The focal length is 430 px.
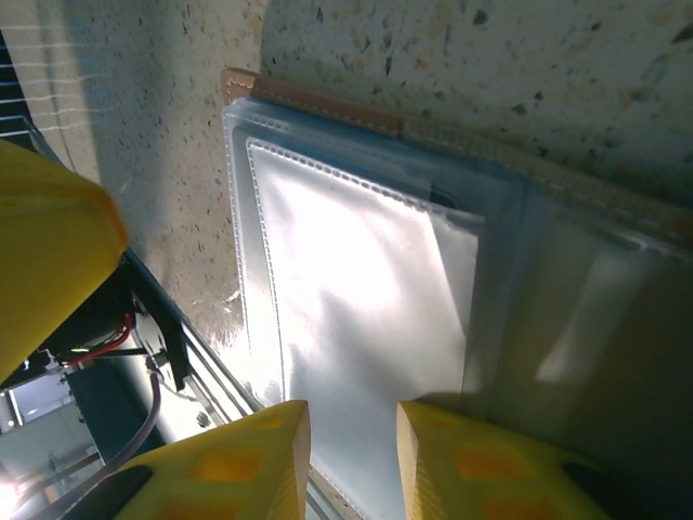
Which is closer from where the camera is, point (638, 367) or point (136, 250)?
point (638, 367)

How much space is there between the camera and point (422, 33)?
0.069 m

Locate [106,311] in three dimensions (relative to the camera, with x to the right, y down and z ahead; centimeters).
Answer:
(-17.5, 3.4, 30.5)

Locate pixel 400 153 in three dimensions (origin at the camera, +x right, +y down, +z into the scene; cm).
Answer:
(0.9, -1.9, 7.1)

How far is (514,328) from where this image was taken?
0.067 meters

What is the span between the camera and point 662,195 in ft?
0.170

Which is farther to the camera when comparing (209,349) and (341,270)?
(209,349)

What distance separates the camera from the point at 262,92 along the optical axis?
108 millimetres

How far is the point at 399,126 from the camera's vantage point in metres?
0.079

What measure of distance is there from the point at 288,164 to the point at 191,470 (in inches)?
2.24

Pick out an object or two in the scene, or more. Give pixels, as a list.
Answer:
- clear sleeve (356,271)

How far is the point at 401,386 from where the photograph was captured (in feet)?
0.290

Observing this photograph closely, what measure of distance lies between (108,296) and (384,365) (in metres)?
0.280

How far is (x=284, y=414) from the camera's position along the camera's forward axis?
0.268ft

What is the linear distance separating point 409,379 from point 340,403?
31 millimetres

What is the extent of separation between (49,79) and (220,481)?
0.364 meters

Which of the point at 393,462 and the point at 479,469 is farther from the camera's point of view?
the point at 393,462

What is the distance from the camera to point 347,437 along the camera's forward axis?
114mm
